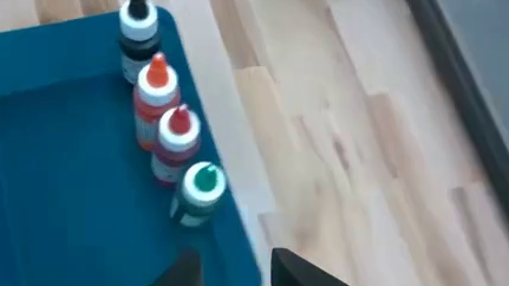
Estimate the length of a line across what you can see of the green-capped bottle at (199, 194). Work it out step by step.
Actual size ~ 2.7 cm
Opposite edges: (180, 185), (216, 203)
Apparent size = sqrt((216 - 180)**2 + (203 - 185)**2) = 40 px
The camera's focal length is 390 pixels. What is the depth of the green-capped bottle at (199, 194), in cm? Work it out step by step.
Distance from the camera = focal length * actual size / apparent size = 390 * 2.7 / 40 = 26.3 cm
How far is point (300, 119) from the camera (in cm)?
38.8
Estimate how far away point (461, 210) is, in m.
0.385
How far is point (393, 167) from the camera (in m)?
0.388
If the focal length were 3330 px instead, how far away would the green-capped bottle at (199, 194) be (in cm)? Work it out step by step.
Distance from the camera = focal length * actual size / apparent size = 3330 * 2.7 / 40 = 224.8 cm
